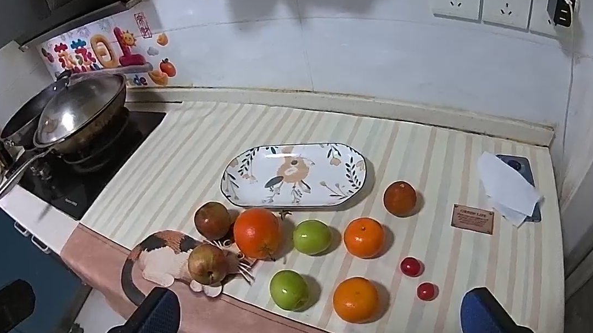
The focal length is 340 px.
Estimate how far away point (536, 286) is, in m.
0.44
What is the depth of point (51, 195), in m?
0.75
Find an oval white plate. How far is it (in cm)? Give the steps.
Position in the image: (320, 173)
Edge pixels: (222, 179), (366, 173)
Size in the image = sqrt((366 - 222)^2 + (179 - 173)^2) = 144 px
Real size: about 27.4 cm
Distance from the camera = focal length * real size / size in the image = 340 * 27.4 / 144 = 64.7 cm
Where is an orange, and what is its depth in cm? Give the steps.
Position in the image: (357, 302)
Edge pixels: (333, 306), (377, 294)
Size in the image = sqrt((377 - 333)^2 + (306 - 294)^2) = 46 px
Real size: about 6.1 cm
Distance from the camera = focal length * real size / size in the image = 340 * 6.1 / 46 = 45.1 cm
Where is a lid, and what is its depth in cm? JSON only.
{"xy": [73, 106], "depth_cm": 67.8}
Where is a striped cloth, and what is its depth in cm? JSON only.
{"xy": [174, 173], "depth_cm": 71.7}
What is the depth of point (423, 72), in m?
0.63
